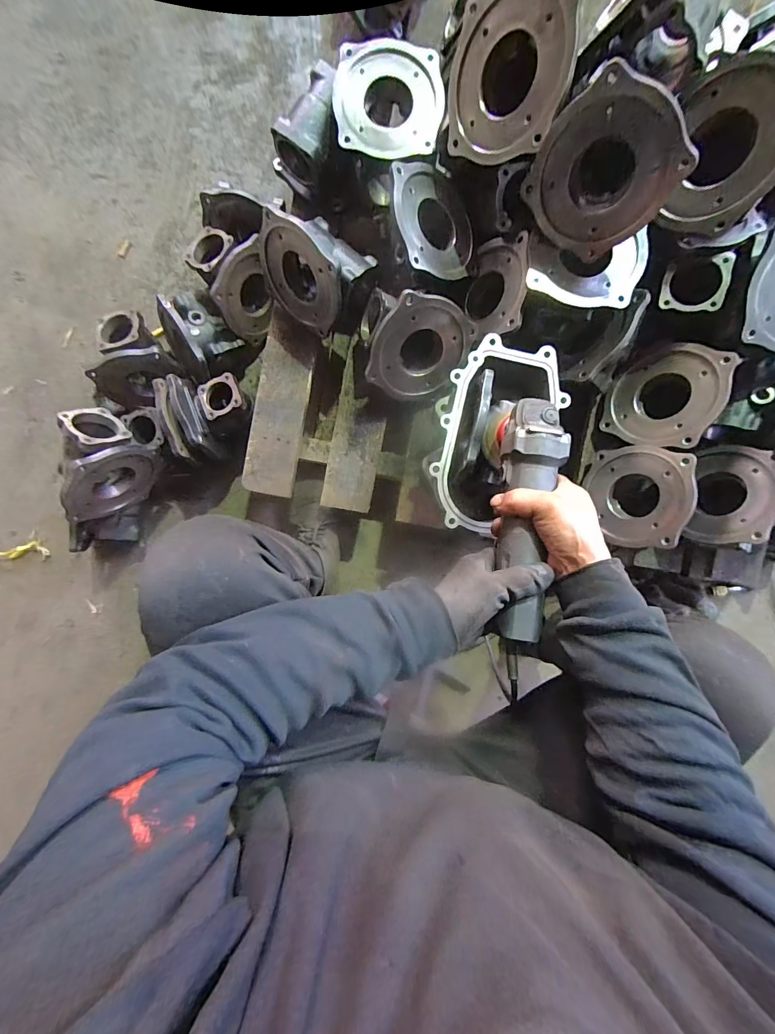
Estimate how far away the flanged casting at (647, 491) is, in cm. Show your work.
Edges: (582, 487), (697, 487)
Real size ≈ 18.9 cm
Size in pixels = 697 - 582 = 115 px
Focal length ≈ 380 px
Depth = focal length · real size / size in pixels = 380 · 18.9 / 115 = 62.5 cm
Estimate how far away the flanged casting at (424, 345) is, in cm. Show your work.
Edges: (449, 300), (385, 395)
Real size ≈ 19.4 cm
Size in pixels = √((449 - 385)² + (395 - 300)²) = 115 px
Depth = focal length · real size / size in pixels = 380 · 19.4 / 115 = 64.1 cm
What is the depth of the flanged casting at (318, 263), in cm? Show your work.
Edges: (264, 207), (365, 275)
Real size ≈ 20.3 cm
Size in pixels = √((365 - 264)² + (275 - 207)²) = 122 px
Depth = focal length · real size / size in pixels = 380 · 20.3 / 122 = 63.2 cm
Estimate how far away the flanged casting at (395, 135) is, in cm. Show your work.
Edges: (386, 38), (386, 161)
Real size ≈ 18.1 cm
Size in pixels = 161 - 38 = 123 px
Depth = focal length · real size / size in pixels = 380 · 18.1 / 123 = 55.9 cm
